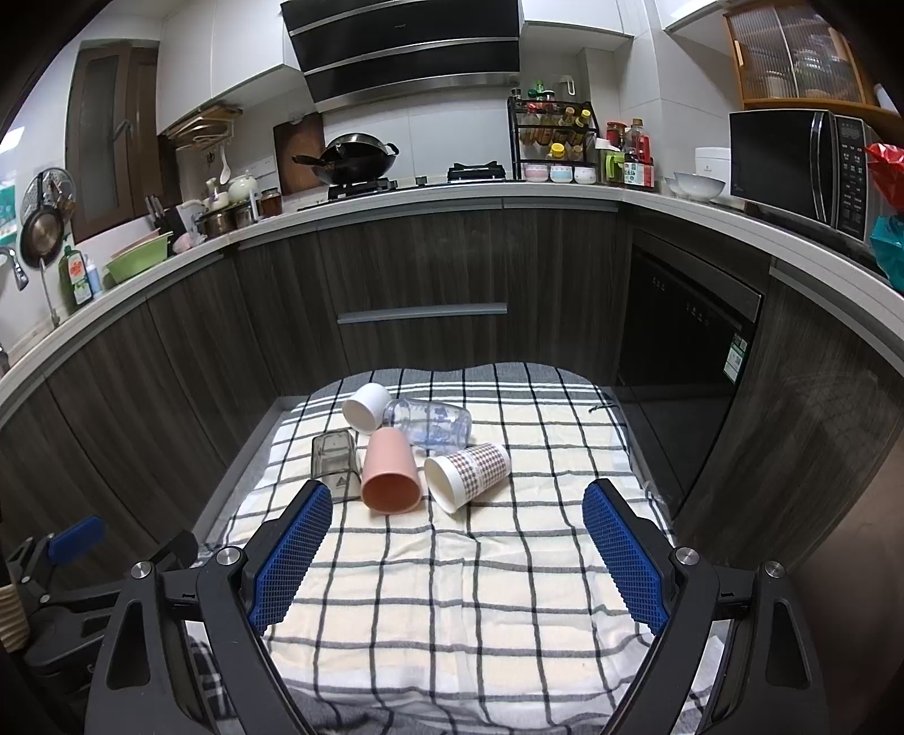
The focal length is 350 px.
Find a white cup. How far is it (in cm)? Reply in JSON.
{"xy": [366, 407], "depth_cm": 51.6}
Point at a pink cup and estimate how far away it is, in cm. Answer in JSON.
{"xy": [388, 472], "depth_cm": 38.2}
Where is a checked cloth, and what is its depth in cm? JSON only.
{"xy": [509, 565], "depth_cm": 34.4}
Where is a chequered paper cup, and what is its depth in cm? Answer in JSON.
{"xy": [469, 466], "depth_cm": 40.0}
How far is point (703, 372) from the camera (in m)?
0.601
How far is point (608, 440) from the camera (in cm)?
48.9
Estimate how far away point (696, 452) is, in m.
0.634
